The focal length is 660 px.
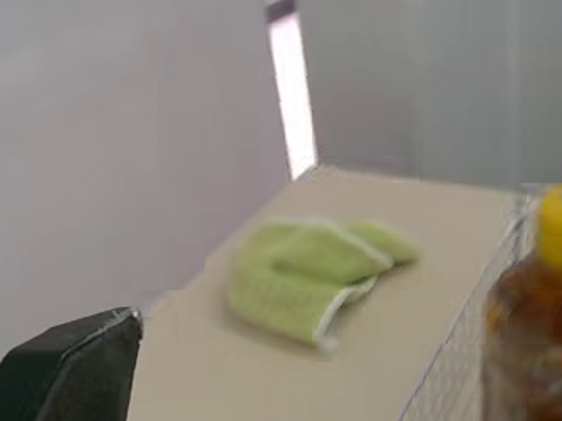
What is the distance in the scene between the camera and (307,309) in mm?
582

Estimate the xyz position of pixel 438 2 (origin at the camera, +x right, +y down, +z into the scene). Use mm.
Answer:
(223, -291, 941)

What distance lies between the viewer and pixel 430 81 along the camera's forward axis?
3.165ft

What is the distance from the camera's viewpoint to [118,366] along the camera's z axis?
0.293 ft

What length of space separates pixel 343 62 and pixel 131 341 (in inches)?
36.37

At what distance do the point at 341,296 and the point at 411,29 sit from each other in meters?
0.464

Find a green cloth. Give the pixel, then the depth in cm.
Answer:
(309, 272), 63.2 cm

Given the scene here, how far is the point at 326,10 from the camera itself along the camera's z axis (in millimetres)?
959

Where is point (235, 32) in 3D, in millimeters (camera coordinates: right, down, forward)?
(-57, -229, 883)

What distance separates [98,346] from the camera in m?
0.081

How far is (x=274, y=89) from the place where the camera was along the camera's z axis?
0.959m

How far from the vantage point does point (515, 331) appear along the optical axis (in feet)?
0.739

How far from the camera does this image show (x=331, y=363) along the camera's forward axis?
0.600 metres
